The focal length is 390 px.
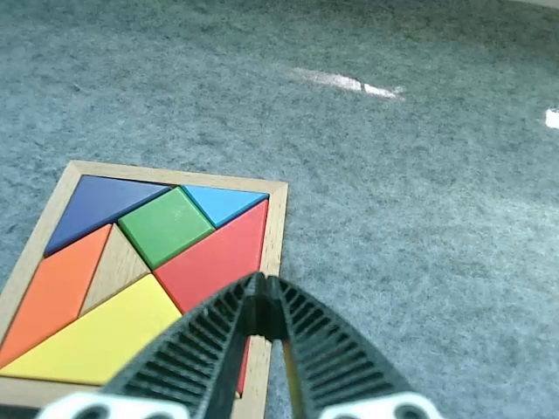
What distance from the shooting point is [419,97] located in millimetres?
278

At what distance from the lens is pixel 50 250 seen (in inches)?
7.27

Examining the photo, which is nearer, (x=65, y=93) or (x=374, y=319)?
(x=374, y=319)

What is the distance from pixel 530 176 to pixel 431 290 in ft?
0.356

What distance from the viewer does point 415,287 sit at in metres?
0.195

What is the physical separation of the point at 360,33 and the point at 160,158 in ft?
0.637

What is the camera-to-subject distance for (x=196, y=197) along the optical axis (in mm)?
206

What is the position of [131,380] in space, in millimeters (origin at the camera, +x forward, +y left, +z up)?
(79, 32, -34)

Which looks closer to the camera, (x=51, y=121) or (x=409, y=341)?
(x=409, y=341)

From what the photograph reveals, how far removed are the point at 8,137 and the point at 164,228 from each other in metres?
0.124

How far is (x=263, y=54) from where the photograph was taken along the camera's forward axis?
0.295m

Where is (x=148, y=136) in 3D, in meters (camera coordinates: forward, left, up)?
(0.241, 0.086, 0.045)

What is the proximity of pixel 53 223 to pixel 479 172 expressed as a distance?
23.9 cm

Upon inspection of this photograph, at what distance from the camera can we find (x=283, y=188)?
0.215m

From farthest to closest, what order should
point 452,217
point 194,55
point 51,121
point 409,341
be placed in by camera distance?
point 194,55, point 51,121, point 452,217, point 409,341

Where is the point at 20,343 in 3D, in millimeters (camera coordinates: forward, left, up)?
(160, 110, -55)

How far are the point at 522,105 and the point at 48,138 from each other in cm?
31.4

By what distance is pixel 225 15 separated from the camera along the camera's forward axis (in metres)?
0.321

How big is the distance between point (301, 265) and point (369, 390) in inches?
4.69

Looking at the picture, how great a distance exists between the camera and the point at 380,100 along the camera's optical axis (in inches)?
10.76

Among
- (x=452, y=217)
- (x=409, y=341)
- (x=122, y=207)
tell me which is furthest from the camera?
(x=452, y=217)

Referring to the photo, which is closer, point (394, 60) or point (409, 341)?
point (409, 341)

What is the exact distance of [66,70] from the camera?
271 mm
